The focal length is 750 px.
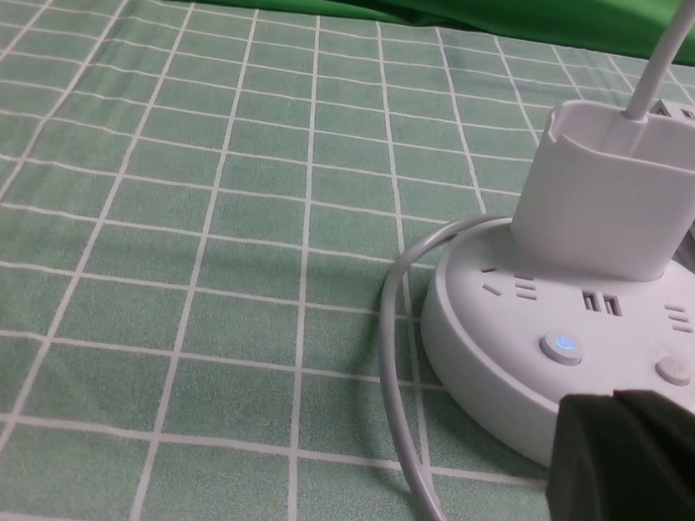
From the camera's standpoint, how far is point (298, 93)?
492 mm

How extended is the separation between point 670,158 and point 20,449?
27.6 cm

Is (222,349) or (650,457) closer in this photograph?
(650,457)

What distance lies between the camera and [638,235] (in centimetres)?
31.6

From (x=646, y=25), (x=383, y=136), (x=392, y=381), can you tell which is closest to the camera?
(x=392, y=381)

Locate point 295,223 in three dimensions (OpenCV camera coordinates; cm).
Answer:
(-2.6, -1.9, 37.9)

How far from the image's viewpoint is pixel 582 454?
0.10 m

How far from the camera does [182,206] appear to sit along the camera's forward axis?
1.230ft

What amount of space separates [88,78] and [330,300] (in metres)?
0.24

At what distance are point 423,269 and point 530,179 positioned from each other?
7.0 centimetres

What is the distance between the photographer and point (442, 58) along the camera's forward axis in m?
0.57

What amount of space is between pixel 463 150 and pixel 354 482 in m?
0.26

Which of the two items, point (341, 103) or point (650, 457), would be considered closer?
point (650, 457)

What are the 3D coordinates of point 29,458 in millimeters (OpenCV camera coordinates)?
(-106, 66, 250)

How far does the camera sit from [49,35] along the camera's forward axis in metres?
0.50

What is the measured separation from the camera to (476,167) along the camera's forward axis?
0.45 meters

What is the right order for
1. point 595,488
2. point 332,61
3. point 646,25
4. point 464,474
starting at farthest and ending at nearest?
point 646,25, point 332,61, point 464,474, point 595,488

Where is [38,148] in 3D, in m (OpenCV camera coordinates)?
(-0.163, -0.059, 0.394)

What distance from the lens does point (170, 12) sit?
1.846 feet

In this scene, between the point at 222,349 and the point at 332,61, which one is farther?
the point at 332,61

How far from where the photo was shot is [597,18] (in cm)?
60.9

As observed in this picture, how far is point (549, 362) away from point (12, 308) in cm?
21.2

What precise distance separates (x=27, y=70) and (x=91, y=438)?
0.29m
